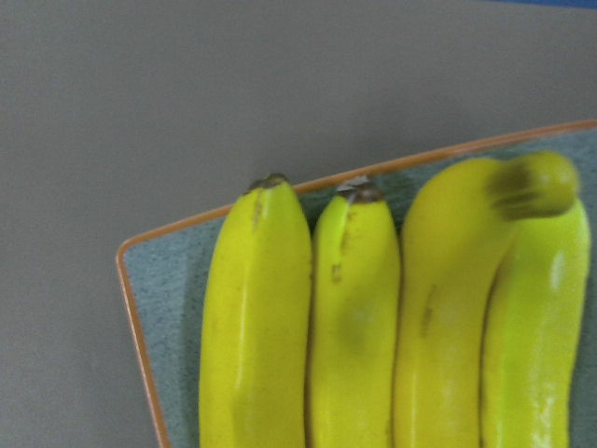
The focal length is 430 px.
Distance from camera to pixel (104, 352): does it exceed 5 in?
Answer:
yes
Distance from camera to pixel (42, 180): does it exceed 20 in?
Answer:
no
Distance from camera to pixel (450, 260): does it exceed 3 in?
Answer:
yes
